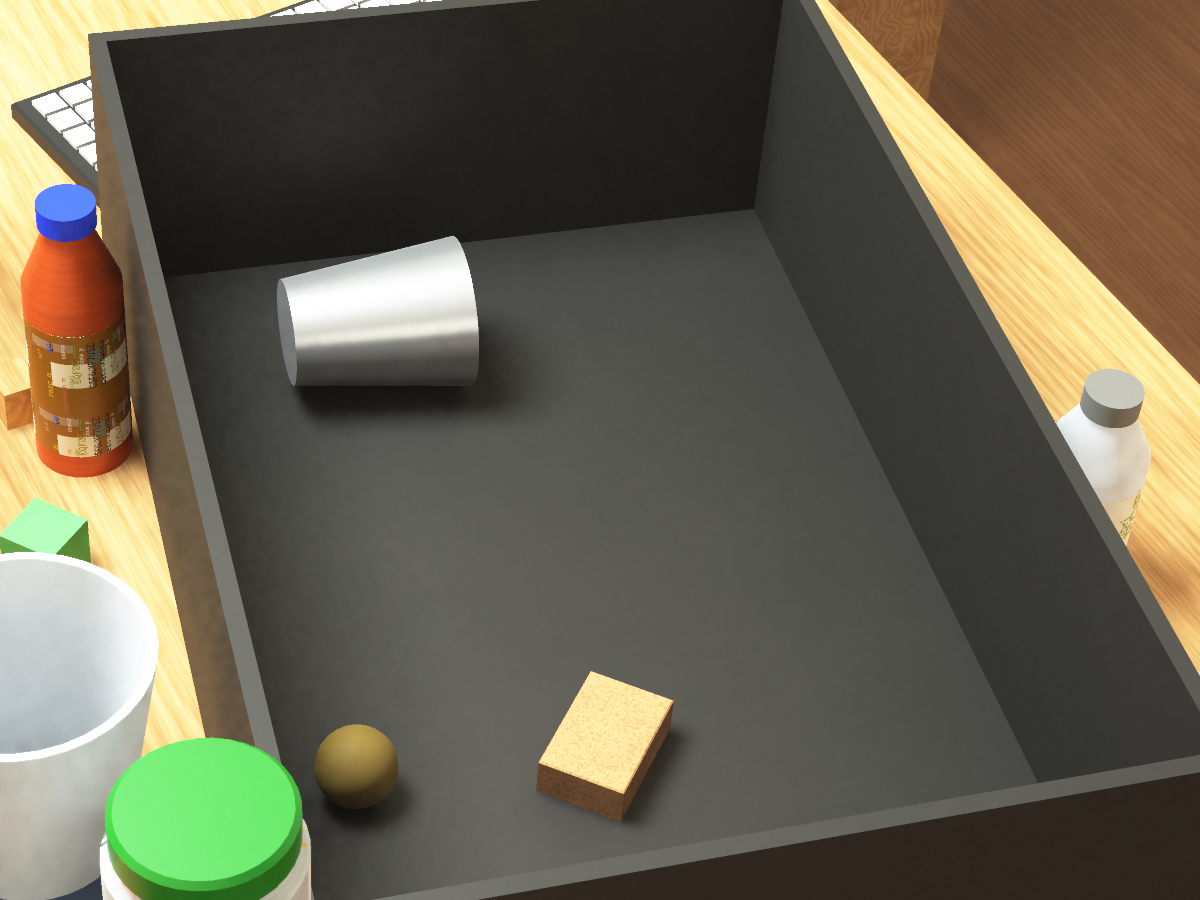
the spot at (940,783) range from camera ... 1.32 m.
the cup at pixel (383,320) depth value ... 1.44 m.
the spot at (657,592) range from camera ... 1.40 m.
